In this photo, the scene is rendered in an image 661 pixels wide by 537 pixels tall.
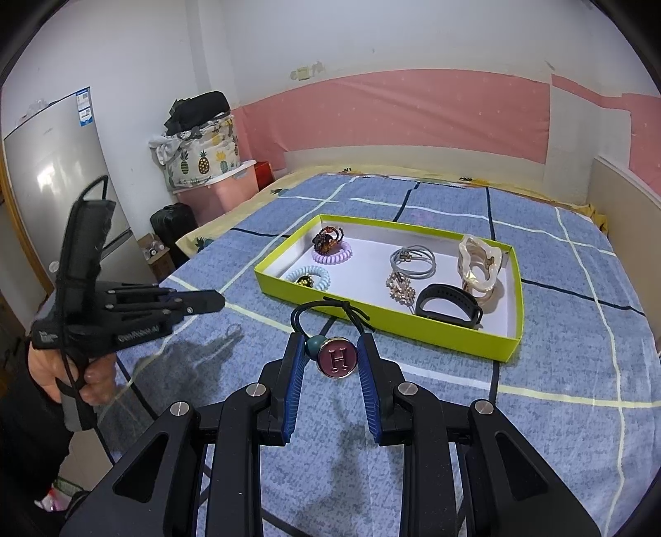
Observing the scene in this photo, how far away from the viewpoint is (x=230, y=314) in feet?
0.90

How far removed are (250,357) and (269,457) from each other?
101 mm

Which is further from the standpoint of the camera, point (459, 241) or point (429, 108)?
point (429, 108)

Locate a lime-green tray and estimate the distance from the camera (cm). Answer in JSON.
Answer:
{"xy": [372, 308], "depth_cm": 21.4}

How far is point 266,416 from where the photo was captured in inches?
2.72

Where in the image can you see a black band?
(448, 306)

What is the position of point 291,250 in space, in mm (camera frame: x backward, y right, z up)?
(-331, -49, 35)

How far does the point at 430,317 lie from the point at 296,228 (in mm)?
281

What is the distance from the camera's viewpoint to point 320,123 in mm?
1444

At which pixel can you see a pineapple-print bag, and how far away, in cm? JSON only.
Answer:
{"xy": [198, 161], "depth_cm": 118.5}

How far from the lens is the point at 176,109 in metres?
1.04

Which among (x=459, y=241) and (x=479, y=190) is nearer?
(x=459, y=241)

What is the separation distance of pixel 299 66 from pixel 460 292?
5.705 ft

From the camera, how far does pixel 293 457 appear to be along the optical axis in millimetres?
145

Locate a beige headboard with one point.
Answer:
[620,194]

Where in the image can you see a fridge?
[54,174]

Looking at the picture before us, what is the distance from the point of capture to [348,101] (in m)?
1.26

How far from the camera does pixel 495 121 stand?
35.92 inches

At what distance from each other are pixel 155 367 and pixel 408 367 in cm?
25.7

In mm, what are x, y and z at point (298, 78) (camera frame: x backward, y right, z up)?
(-1285, -201, 1304)

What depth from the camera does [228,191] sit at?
4.435ft

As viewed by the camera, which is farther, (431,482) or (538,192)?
(538,192)
